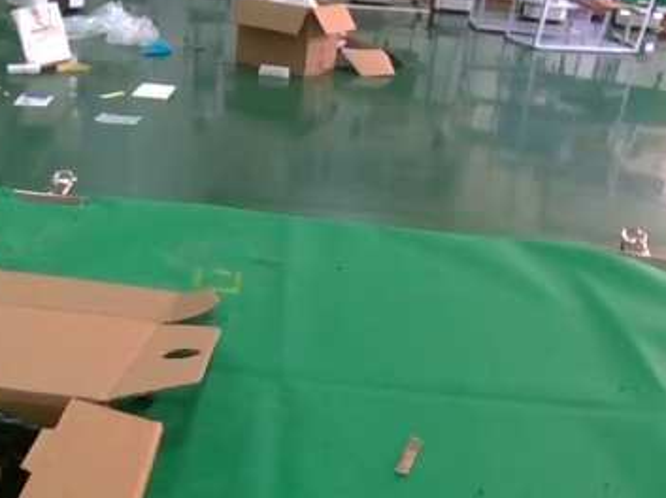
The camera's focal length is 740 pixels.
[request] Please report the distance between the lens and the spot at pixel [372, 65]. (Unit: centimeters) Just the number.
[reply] 420.1
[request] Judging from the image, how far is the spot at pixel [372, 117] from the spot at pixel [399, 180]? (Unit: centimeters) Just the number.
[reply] 69.8
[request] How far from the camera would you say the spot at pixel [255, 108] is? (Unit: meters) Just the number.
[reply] 3.506
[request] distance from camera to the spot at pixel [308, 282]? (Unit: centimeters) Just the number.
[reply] 63.8
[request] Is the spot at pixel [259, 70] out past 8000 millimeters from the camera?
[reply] no
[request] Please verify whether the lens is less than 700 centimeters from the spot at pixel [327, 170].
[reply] yes
